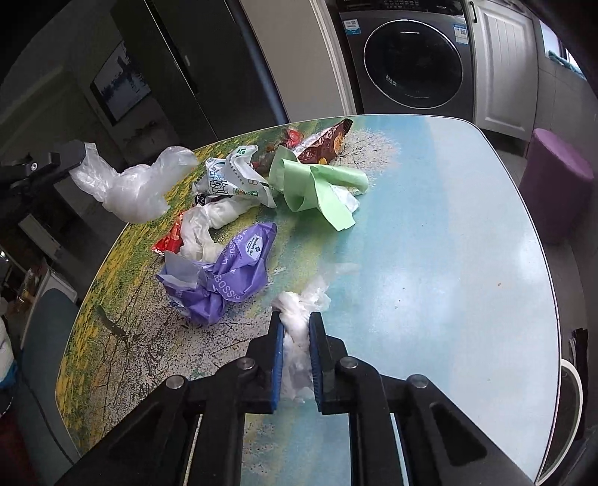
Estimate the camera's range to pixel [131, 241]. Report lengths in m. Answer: 0.301
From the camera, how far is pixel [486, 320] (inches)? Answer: 4.1
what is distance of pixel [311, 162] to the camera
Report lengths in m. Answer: 0.218
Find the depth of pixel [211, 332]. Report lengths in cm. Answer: 16.2
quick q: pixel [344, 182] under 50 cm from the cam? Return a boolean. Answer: true
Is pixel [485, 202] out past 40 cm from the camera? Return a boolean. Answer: false
